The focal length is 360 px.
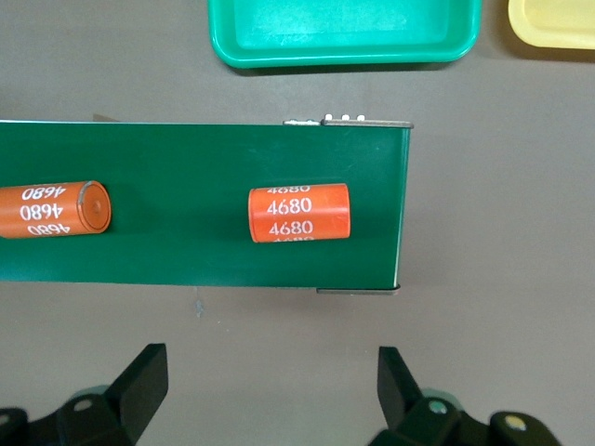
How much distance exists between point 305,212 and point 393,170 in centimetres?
9.9

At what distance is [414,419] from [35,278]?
1.214 ft

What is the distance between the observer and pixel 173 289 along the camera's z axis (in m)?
0.42

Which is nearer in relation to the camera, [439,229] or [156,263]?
[156,263]

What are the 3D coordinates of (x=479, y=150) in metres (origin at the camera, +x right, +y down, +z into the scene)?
(0.190, -0.078, 0.379)

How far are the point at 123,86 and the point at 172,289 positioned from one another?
226mm

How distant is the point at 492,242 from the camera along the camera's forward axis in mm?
401

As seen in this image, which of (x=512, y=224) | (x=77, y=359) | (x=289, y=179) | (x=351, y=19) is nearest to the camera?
(x=289, y=179)

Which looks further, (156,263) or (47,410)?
(47,410)

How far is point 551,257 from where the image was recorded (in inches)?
15.92

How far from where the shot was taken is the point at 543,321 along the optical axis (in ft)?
1.38

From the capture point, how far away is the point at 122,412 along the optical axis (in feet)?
0.37

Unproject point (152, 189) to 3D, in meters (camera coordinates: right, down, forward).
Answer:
(-0.132, -0.032, 0.321)

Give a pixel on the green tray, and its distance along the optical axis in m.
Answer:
(344, 32), 0.354 m

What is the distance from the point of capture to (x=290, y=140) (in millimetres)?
312

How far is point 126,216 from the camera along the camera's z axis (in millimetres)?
326

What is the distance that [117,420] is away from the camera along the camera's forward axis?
0.11 meters

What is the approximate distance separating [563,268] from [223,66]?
436 millimetres
